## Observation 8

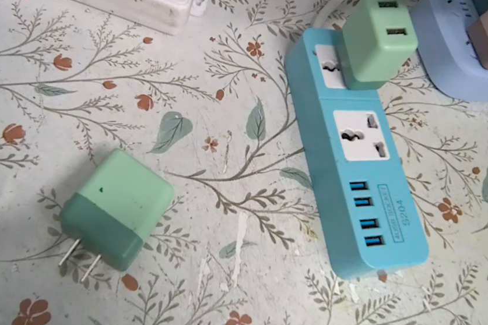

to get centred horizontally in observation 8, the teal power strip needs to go left.
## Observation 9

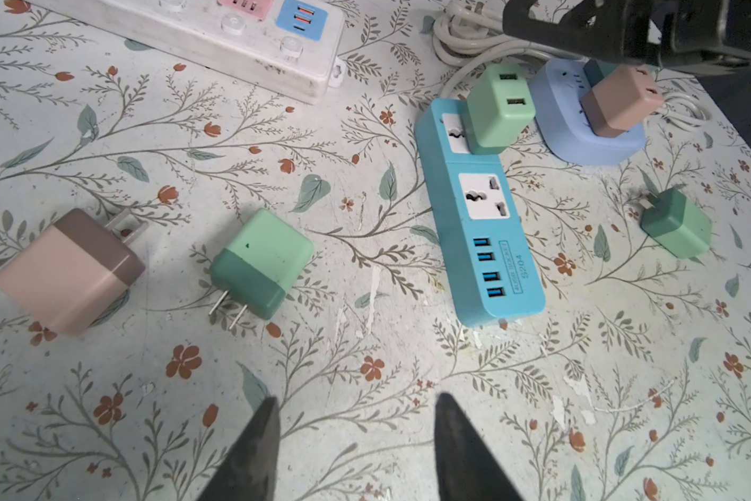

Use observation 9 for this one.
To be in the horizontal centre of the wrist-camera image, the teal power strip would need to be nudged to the left.
